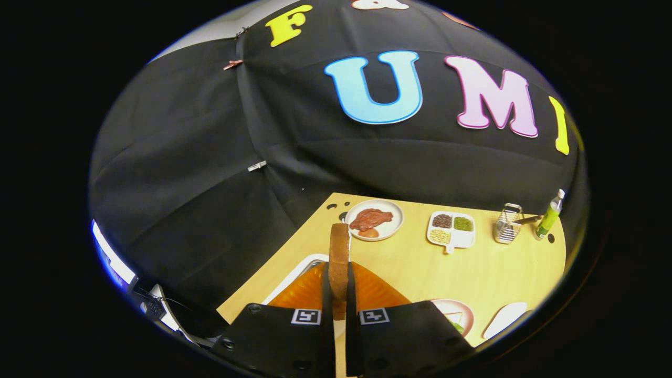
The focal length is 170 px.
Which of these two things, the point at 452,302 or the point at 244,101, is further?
the point at 244,101

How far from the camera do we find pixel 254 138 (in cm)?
75.8

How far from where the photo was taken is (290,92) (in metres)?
0.596

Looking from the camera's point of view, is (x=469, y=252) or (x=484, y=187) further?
(x=484, y=187)

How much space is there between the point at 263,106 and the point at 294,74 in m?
0.256

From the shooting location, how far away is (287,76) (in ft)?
1.776

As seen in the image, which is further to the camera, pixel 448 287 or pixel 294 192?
pixel 294 192

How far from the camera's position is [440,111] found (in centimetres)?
41.9

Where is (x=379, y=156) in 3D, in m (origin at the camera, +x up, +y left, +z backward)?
(0.174, -0.148, -0.639)

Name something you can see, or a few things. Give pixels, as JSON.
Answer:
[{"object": "pink plate", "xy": [455, 314]}, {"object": "wire holder", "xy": [508, 224]}, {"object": "white dish", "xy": [506, 318]}, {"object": "green bottle", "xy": [549, 215]}, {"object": "wooden table", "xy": [488, 273]}, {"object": "orange toaster", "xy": [378, 291]}]

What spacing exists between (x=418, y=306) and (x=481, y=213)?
633mm

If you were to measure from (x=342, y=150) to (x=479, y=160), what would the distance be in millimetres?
546

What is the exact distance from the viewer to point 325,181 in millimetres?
861

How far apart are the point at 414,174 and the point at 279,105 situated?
0.693 meters

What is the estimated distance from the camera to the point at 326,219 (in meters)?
0.656

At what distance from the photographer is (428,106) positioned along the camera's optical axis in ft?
1.410

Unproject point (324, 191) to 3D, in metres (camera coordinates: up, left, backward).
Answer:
(0.028, 0.088, -0.903)

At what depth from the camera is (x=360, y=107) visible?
53.8cm
